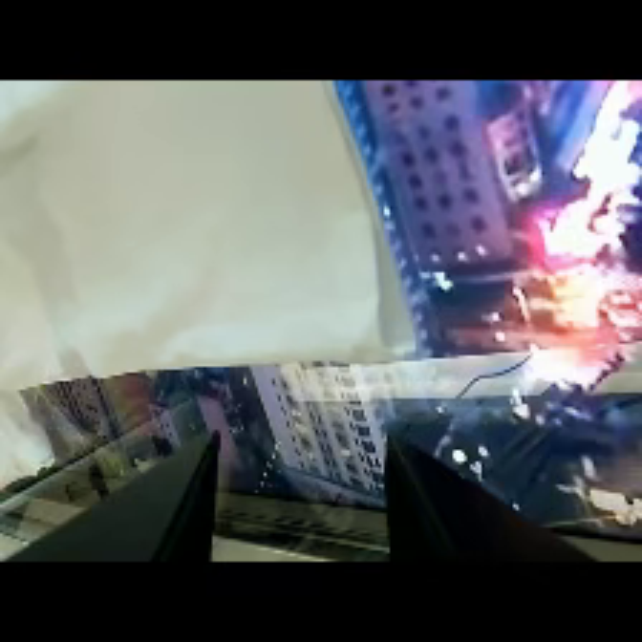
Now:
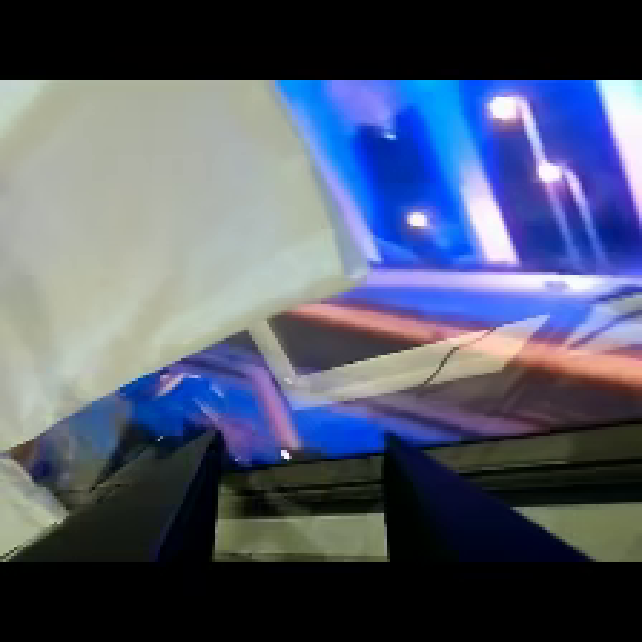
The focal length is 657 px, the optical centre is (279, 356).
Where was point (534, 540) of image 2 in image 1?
on the gripper
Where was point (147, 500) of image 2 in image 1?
on the gripper
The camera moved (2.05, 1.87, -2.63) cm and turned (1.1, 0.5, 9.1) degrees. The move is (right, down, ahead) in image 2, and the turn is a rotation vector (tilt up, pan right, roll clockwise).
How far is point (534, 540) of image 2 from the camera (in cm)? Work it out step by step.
Match in image 1: it moves with the camera, so can't triangulate
Depth by eye ~ 11.4 cm
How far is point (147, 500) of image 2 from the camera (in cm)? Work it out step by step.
Match in image 1: it moves with the camera, so can't triangulate
Depth by eye ~ 11.7 cm
